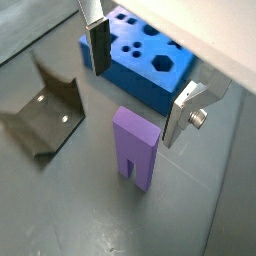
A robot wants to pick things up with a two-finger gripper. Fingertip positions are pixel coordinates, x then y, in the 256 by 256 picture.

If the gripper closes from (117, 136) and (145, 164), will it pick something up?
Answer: No

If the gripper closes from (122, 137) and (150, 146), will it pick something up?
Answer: No

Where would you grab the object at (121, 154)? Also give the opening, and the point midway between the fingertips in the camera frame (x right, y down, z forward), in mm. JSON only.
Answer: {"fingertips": [[108, 150], [162, 139]], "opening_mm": 69, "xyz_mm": [14, 16, 197]}

